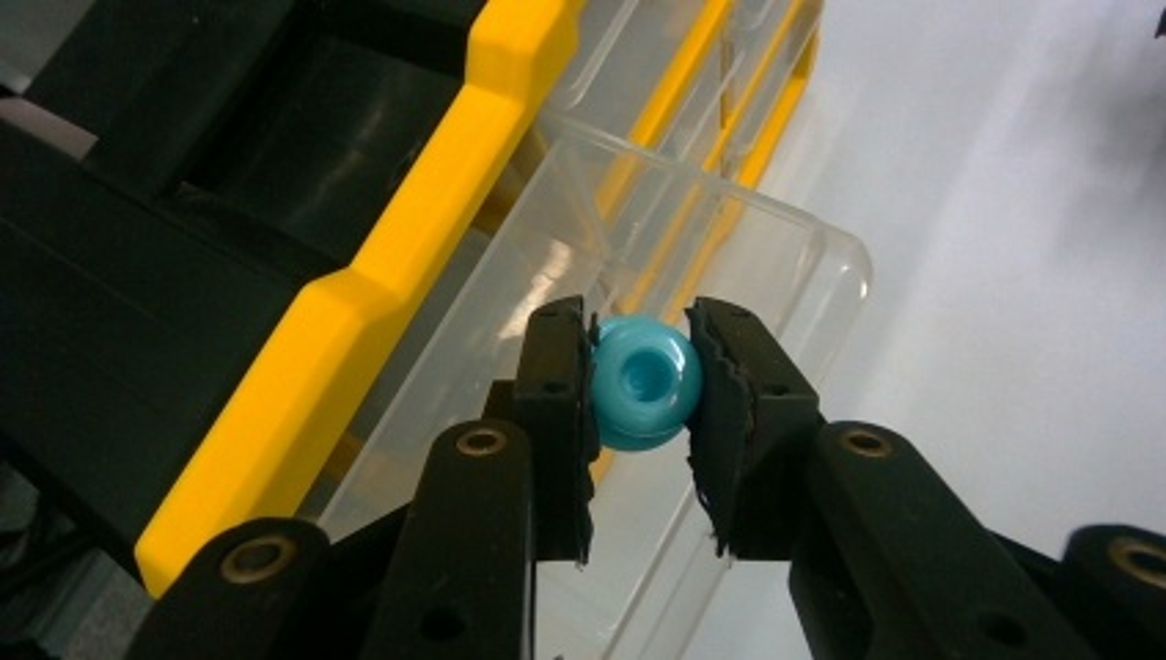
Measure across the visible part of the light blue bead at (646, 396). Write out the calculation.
Physical size ≈ 2.1 cm
Edges: (646, 317), (646, 449)
Size in the image = 449 - 317 = 132 px
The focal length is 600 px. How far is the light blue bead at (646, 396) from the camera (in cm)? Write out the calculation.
Depth = focal length * physical size / size in the image = 600 * 2.1 / 132 = 9.5 cm
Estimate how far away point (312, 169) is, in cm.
14.3
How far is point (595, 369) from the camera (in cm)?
9.7
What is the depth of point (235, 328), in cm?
12.4
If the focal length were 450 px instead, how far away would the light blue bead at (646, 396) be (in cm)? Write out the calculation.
Depth = focal length * physical size / size in the image = 450 * 2.1 / 132 = 7.2 cm
